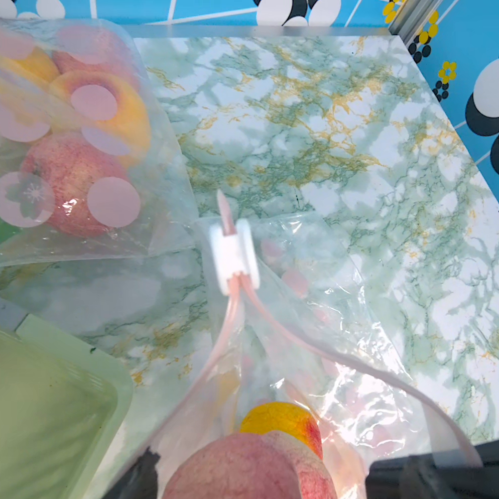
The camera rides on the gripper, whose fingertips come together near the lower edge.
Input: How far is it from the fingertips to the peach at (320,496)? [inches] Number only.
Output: 3.3
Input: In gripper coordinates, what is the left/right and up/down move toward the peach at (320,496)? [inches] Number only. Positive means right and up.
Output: 0.9, -2.8
